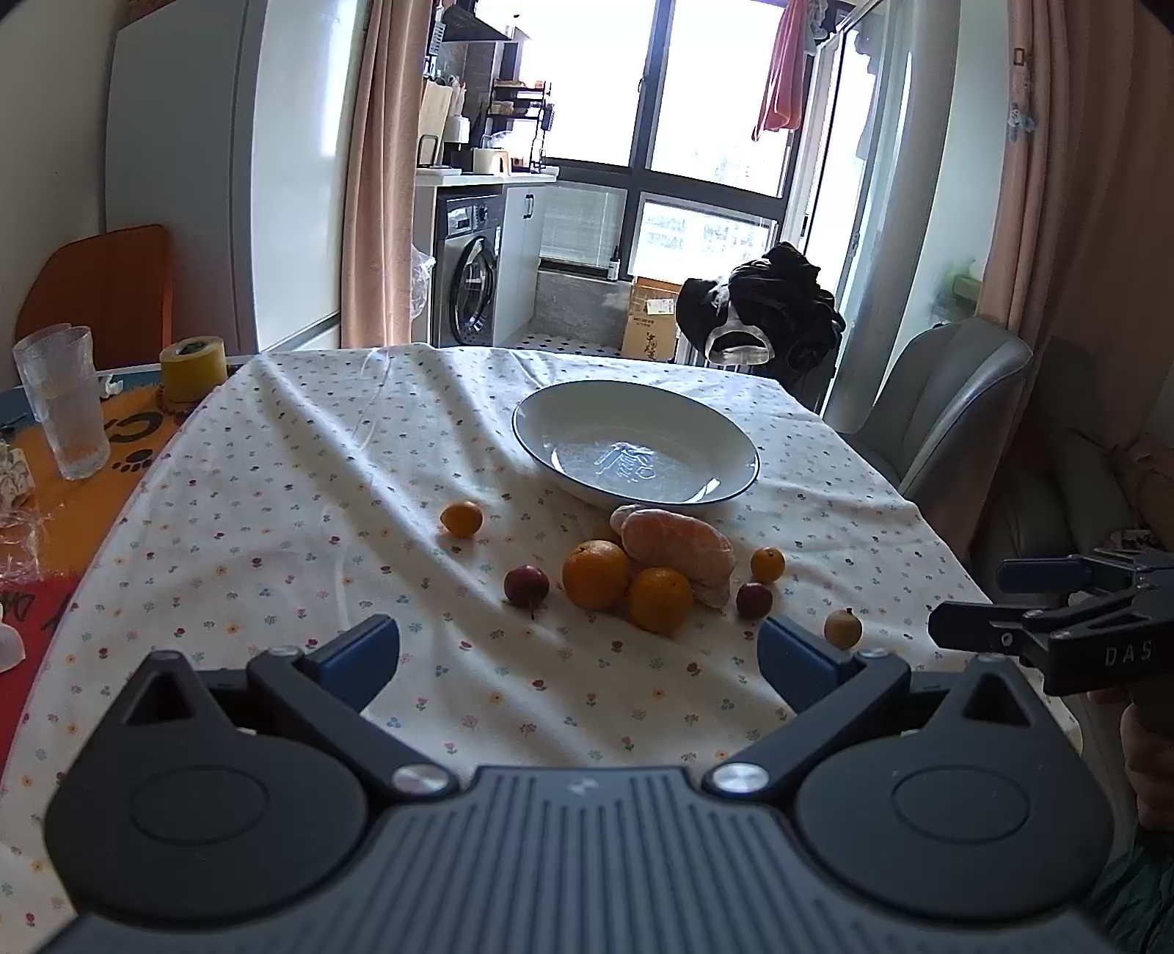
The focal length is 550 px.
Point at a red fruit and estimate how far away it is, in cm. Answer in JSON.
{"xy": [527, 585], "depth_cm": 31.4}
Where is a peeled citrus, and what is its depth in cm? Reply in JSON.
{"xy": [679, 545], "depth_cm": 33.1}
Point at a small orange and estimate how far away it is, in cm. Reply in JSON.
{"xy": [461, 518], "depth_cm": 36.2}
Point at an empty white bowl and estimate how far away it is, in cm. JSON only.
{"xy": [635, 456], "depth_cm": 48.4}
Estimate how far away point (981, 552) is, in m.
1.202
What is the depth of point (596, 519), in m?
0.407
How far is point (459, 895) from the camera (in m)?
0.041
